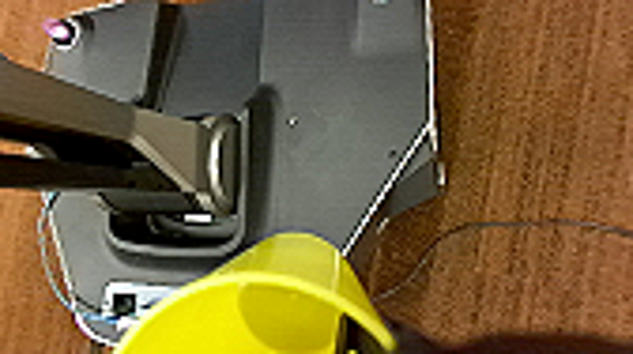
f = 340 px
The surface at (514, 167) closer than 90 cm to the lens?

yes

